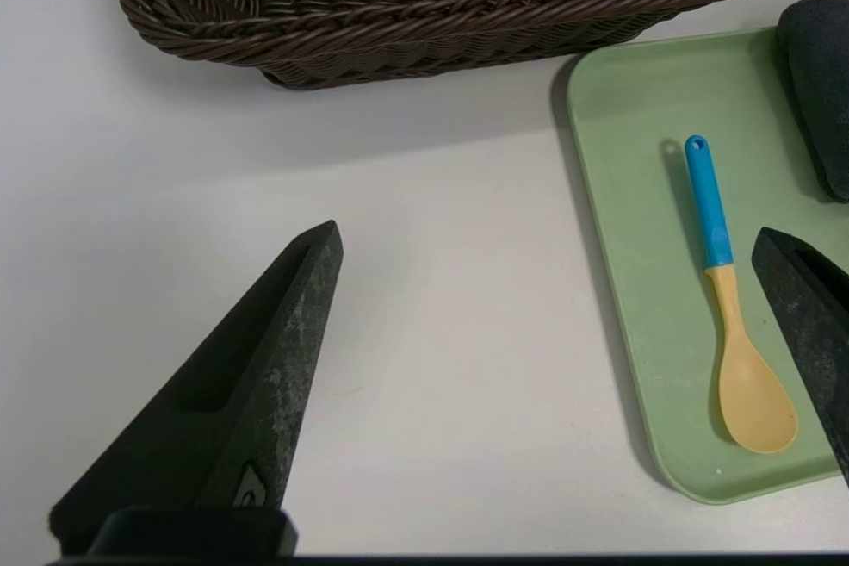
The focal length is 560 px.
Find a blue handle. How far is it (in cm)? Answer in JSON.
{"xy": [697, 149], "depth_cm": 32.0}
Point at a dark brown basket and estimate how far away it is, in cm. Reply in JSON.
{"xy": [337, 15], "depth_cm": 23.4}
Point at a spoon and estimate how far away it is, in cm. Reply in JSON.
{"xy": [754, 401], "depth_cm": 30.2}
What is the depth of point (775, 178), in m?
0.341
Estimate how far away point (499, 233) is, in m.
0.319
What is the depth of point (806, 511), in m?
0.298
